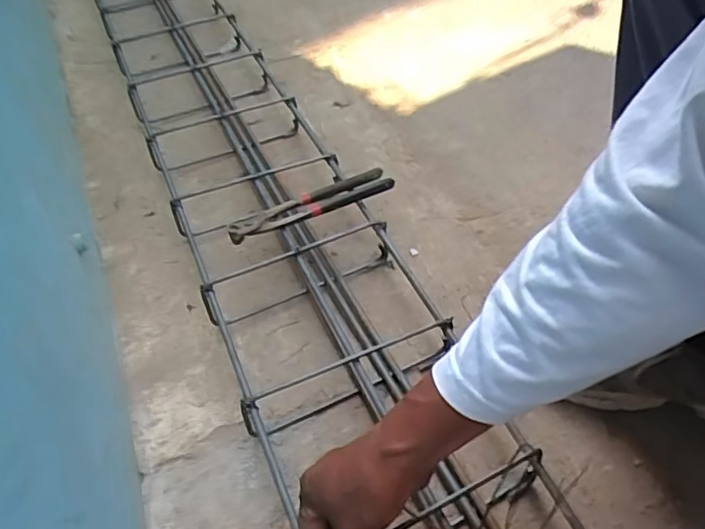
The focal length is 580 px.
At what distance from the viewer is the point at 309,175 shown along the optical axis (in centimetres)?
87.7

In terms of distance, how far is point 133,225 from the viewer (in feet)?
2.825

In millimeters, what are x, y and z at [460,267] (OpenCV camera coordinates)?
(140, 3, 750)

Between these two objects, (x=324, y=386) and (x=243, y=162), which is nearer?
(x=324, y=386)

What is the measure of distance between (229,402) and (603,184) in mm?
470

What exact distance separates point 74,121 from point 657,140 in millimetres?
962

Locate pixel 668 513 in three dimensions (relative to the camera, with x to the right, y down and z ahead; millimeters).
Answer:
(300, 236, 546)

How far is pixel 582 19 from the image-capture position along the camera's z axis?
3.544 ft

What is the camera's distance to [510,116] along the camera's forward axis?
3.023ft

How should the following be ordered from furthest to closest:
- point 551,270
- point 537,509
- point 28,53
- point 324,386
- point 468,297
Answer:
1. point 28,53
2. point 468,297
3. point 324,386
4. point 537,509
5. point 551,270

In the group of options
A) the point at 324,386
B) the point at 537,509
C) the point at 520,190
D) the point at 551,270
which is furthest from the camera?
the point at 520,190

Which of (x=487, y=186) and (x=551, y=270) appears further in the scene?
(x=487, y=186)

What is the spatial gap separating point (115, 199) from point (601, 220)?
31.08 inches

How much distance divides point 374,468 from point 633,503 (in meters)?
0.309

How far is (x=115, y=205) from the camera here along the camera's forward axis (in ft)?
2.958

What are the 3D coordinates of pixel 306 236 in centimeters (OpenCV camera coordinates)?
(-5.8, -3.5, 73.3)

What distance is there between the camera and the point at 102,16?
1285mm

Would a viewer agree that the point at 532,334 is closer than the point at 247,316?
Yes

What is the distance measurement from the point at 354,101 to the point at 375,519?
77.8 cm

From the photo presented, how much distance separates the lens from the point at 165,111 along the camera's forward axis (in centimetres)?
101.7

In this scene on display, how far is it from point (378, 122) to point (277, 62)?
0.283 m

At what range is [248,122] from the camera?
100.4cm

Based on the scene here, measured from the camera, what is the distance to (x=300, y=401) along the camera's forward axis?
0.637m
